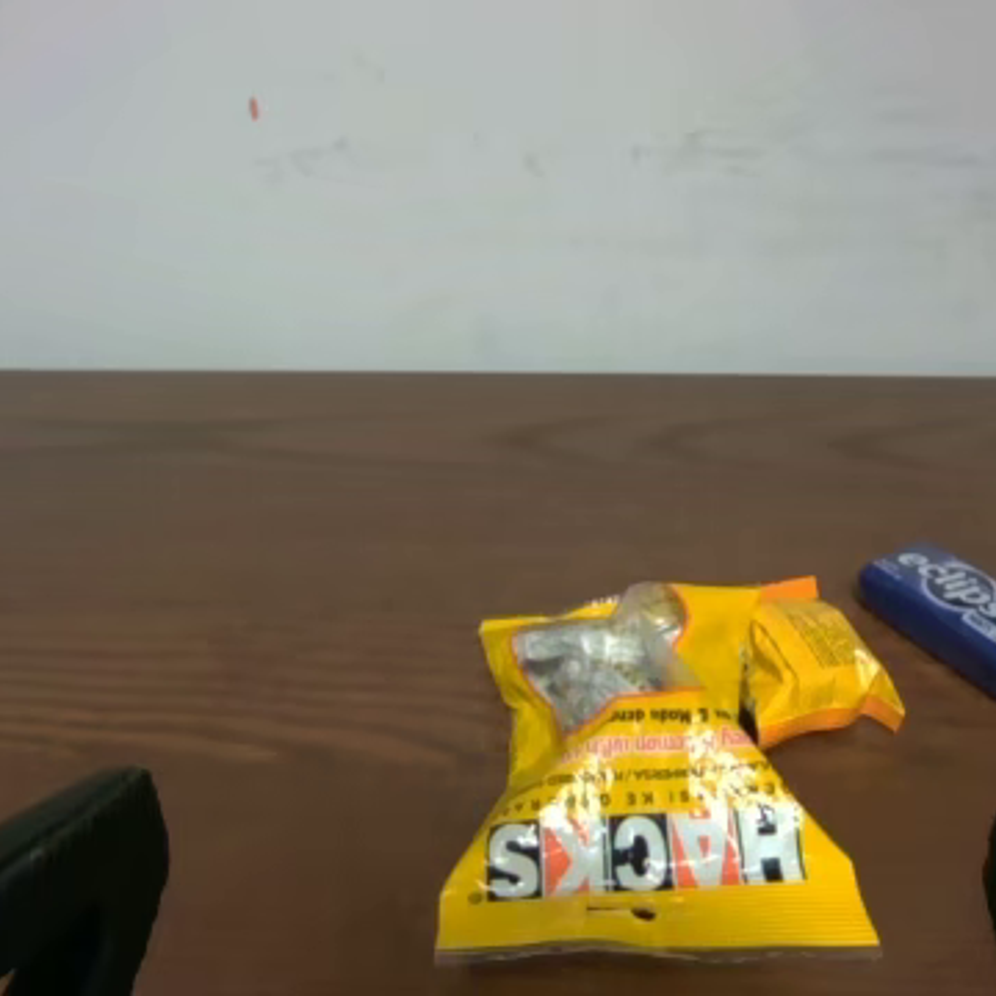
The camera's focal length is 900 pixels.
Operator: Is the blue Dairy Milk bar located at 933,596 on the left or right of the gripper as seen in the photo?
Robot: right
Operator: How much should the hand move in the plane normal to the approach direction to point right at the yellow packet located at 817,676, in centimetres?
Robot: 8.7 centimeters to the right; 12.2 centimeters down
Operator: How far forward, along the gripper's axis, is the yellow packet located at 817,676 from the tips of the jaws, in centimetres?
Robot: 18.5 centimeters
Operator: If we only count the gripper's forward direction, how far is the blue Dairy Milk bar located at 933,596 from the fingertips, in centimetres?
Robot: 23.5 centimeters
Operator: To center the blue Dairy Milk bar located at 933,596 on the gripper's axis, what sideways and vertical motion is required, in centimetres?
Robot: 14.6 centimeters to the right; 12.0 centimeters down
